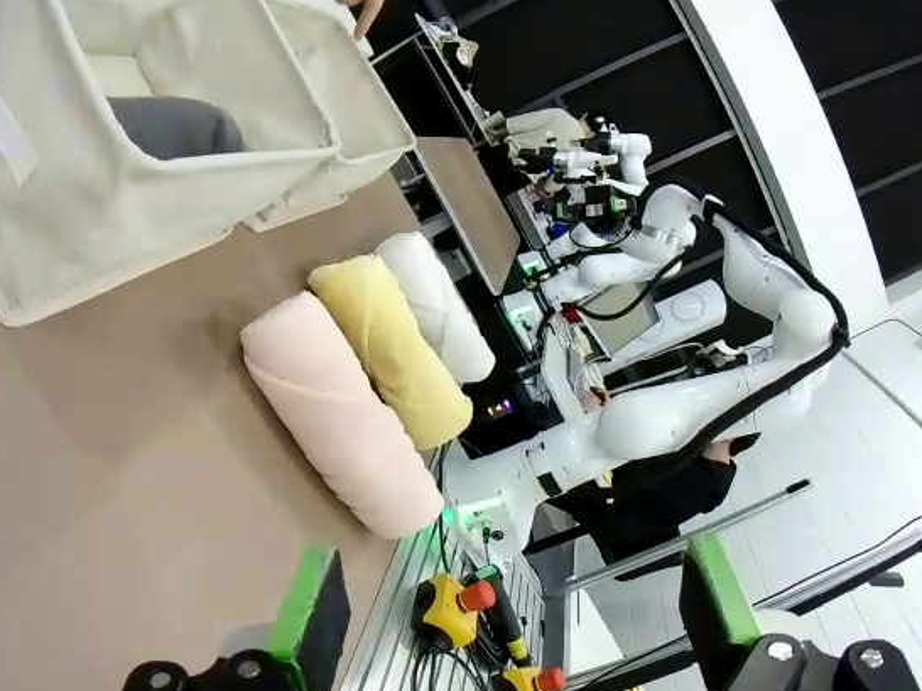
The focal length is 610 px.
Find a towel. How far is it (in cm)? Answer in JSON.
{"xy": [301, 364], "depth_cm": 43.5}
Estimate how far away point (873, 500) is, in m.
2.908
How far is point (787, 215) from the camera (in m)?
4.182
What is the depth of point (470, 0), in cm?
405.8
